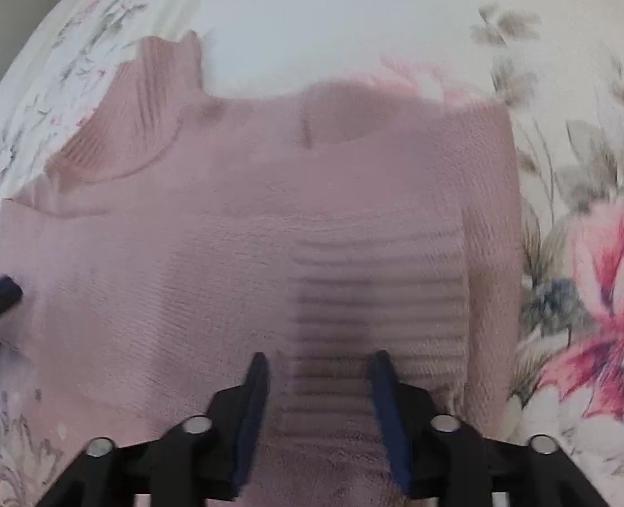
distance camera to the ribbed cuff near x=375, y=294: 121mm
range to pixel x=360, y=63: 179mm
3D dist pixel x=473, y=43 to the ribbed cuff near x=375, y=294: 158mm
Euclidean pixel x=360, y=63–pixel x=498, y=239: 134mm
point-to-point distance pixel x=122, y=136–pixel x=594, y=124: 337mm
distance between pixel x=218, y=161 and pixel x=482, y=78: 155mm
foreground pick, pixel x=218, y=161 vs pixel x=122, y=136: pixel x=218, y=161
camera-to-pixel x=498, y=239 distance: 109mm
